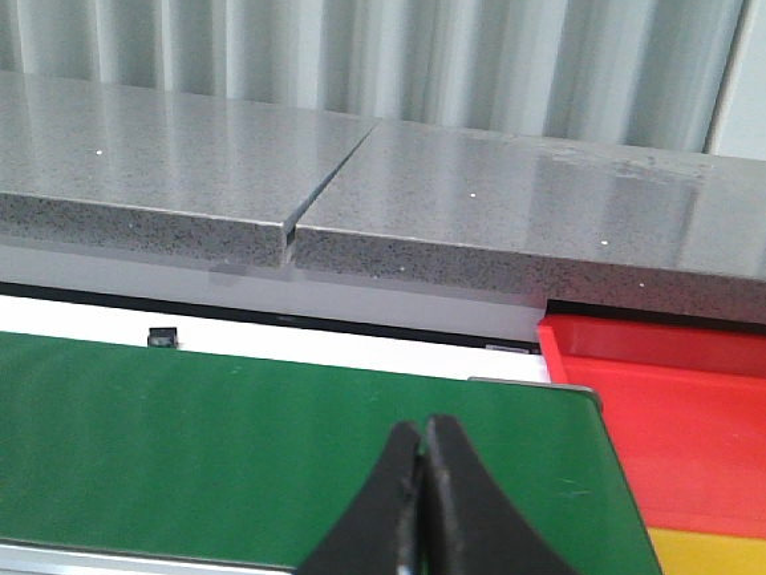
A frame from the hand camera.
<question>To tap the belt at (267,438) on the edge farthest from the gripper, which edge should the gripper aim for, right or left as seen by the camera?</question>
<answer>left</answer>
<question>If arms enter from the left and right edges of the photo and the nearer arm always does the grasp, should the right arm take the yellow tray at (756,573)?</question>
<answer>yes</answer>
